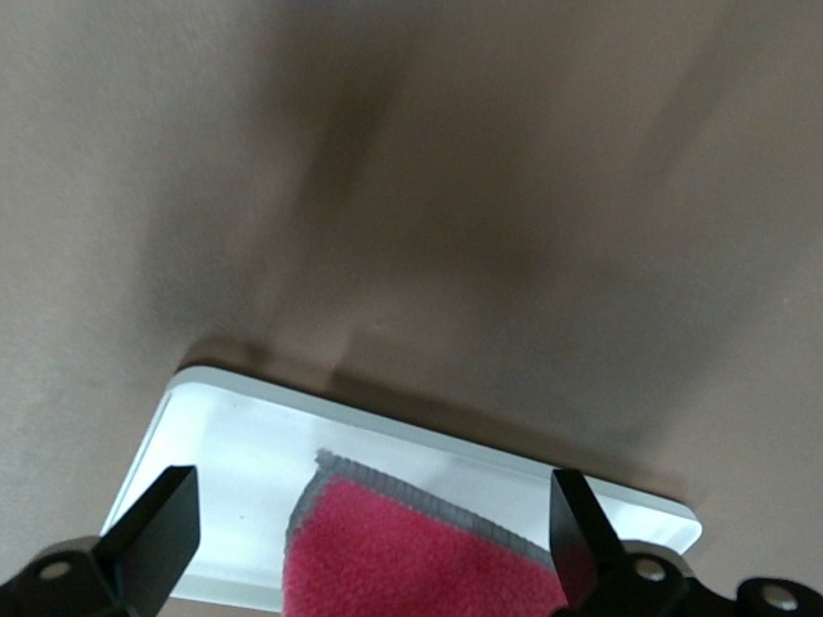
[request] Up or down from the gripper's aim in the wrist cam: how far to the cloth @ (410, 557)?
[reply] 17 millimetres down
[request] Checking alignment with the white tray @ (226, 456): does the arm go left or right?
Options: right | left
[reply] left
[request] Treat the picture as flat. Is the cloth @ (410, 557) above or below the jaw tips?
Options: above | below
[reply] below
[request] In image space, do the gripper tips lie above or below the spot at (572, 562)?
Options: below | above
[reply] above
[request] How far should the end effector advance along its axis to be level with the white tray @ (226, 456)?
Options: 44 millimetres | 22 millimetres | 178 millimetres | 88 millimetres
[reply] 44 millimetres
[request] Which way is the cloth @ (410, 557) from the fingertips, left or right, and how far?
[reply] 9 millimetres right
